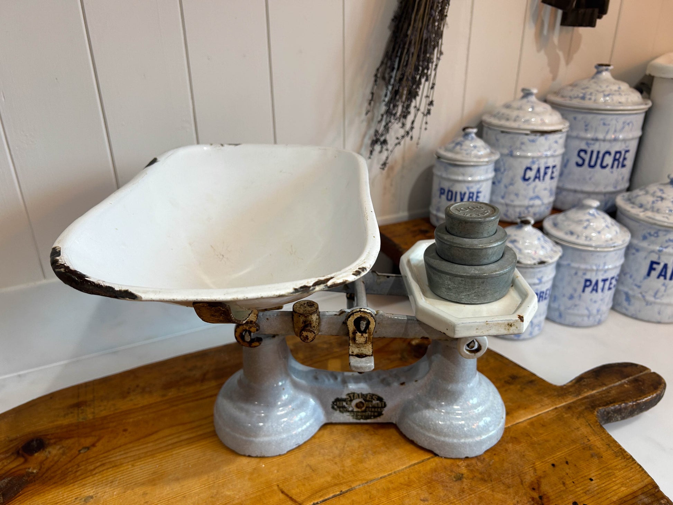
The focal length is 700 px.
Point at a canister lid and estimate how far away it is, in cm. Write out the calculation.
Position in the image: (600, 93)
Edges: (550, 93), (651, 102)
Apparent span = √((651 − 550)² + (102 − 93)²) = 101 px
Physical span ≈ 12.6 cm
Distance = focal length × physical span ÷ apparent span = 700 × 12.6 ÷ 101 = 87.3 cm
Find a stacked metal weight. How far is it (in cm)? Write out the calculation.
Position in the image: (470, 255)
Edges: (469, 302), (472, 201)
Apparent span = √((472 − 469)² + (302 − 201)²) = 101 px
Physical span ≈ 8.5 cm
Distance = focal length × physical span ÷ apparent span = 700 × 8.5 ÷ 101 = 58.9 cm
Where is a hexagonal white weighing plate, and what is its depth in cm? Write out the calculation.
Position in the image: (466, 314)
Edges: (405, 284), (529, 322)
Apparent span = √((529 − 405)² + (322 − 284)²) = 130 px
Physical span ≈ 10.8 cm
Distance = focal length × physical span ÷ apparent span = 700 × 10.8 ÷ 130 = 58.2 cm
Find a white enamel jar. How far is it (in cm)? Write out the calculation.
Position in the image: (598, 138)
Edges: (589, 197), (608, 65)
Apparent span = √((608 − 589)² + (197 − 65)²) = 133 px
Physical span ≈ 16.9 cm
Distance = focal length × physical span ÷ apparent span = 700 × 16.9 ÷ 133 = 88.9 cm
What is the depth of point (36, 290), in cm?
72.5
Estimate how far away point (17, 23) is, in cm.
63.5
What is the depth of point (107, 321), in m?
0.775
